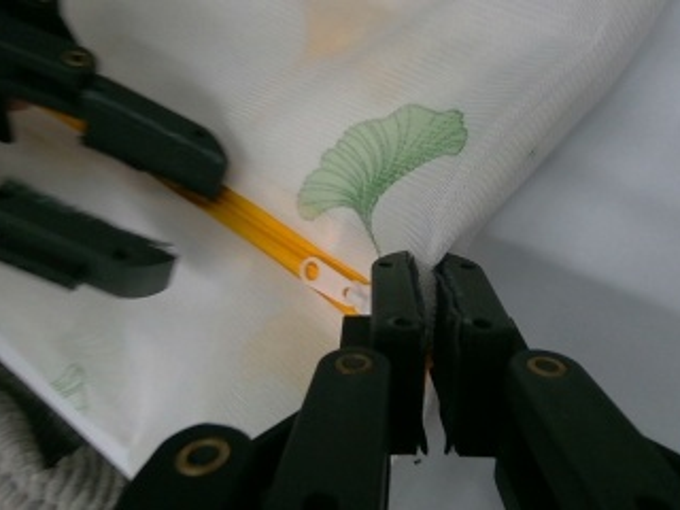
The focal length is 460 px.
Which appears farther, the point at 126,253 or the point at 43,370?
the point at 43,370

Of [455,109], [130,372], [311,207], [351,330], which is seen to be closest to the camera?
[351,330]

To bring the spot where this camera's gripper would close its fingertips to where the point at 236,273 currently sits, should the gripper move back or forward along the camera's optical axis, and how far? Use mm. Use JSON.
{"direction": "forward", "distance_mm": 41}

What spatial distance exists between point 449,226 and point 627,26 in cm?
6.2

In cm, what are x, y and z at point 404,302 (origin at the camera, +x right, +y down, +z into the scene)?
(1.2, 0.8, 8.1)

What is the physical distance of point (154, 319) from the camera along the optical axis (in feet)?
0.536

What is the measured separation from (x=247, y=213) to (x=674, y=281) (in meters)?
0.120

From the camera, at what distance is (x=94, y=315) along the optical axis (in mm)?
174

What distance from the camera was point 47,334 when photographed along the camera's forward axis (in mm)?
182

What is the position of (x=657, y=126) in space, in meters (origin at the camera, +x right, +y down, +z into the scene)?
(0.079, -0.032, 0.108)

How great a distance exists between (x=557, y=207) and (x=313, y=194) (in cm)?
6.9

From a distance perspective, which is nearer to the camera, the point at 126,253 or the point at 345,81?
the point at 126,253

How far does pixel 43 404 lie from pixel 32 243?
127 mm

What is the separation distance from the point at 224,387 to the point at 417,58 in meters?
0.112

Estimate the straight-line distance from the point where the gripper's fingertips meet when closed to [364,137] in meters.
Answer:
0.046

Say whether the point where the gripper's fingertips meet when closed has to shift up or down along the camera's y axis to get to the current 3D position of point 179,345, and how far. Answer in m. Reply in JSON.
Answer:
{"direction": "down", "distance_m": 0.024}

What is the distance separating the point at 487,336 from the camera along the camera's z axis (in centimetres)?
7.2

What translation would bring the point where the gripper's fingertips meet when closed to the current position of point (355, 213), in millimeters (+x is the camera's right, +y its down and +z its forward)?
(-13, -17, 10)

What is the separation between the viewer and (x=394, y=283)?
88 mm

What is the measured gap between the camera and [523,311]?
11.6 cm

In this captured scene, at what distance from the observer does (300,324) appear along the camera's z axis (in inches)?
5.14

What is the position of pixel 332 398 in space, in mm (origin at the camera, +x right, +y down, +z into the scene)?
(-1, 19, 62)

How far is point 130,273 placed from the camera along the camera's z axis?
0.117 metres

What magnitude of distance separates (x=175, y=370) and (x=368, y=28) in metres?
0.125

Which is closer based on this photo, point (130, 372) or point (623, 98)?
point (623, 98)

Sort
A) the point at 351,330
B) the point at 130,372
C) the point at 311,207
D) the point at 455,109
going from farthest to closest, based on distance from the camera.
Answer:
the point at 130,372
the point at 311,207
the point at 455,109
the point at 351,330

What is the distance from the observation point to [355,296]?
4.63 inches
